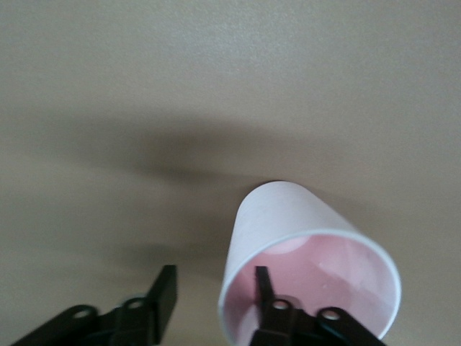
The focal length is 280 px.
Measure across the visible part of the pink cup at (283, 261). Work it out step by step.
Physical size: about 7.4 cm
Edges: (226, 265), (389, 256)
Size in pixels = sqrt((389 - 226)^2 + (265 - 256)^2) = 163 px
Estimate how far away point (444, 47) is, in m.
0.164
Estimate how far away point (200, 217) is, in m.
0.190
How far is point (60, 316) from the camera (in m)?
0.107
